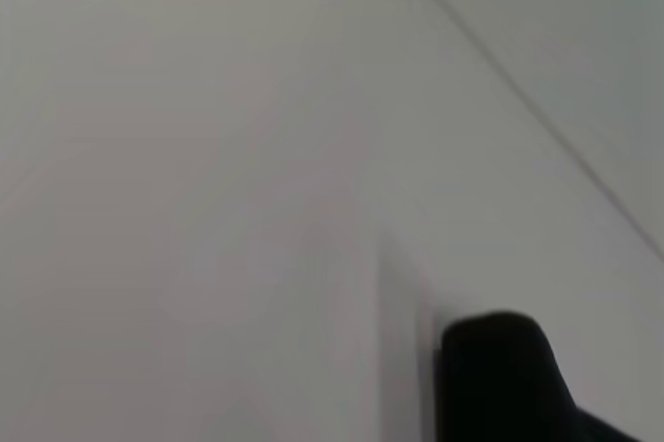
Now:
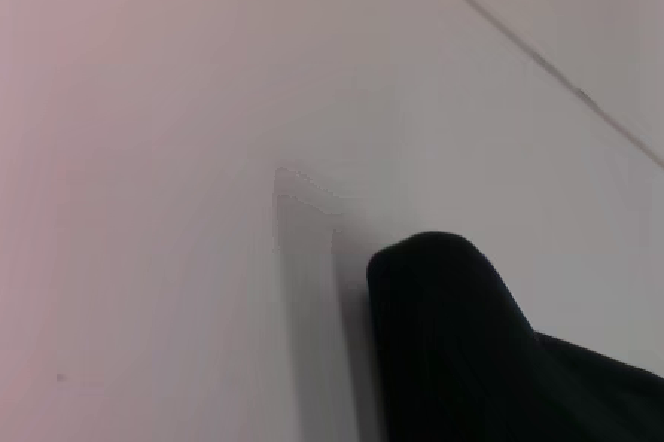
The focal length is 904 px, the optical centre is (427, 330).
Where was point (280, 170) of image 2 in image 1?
[384, 239]
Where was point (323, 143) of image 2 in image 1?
[416, 220]
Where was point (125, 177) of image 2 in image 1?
[282, 236]
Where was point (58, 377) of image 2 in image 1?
[230, 388]
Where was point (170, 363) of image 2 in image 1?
[301, 388]
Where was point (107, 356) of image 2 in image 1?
[262, 376]
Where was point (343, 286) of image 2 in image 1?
[420, 338]
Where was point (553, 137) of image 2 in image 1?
[583, 230]
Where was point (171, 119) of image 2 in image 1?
[315, 192]
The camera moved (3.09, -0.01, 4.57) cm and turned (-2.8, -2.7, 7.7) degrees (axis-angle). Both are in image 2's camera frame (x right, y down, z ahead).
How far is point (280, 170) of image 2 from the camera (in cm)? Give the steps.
In image 1: (384, 239)
Lens distortion: small
Without the rotation = (384, 239) rotated by (2.8, 2.7, -7.7) degrees = (412, 198)
Shift in x = 412 − 280 = 132 px
Pixels from centre = 412 − 427 = -15 px
Depth = (focal length × move right − pixels from centre × move ahead) ÷ shift = (904 × 3.09 − (-15) × 4.57) ÷ 132 = (2793.36 − (-68.55)) ÷ 132 = 2861.91 ÷ 132 = 21.7 cm
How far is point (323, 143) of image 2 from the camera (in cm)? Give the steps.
In image 1: (416, 220)
Lens distortion: small
Without the rotation = (416, 220) rotated by (2.8, 2.7, -7.7) degrees = (441, 175)
Shift in x = 441 − 323 = 118 px
Pixels from centre = 441 − 427 = 14 px
Depth = (focal length × move right − pixels from centre × move ahead) ÷ shift = (904 × 3.09 − 14 × 4.57) ÷ 118 = (2793.36 − 63.98) ÷ 118 = 2729.38 ÷ 118 = 23.1 cm
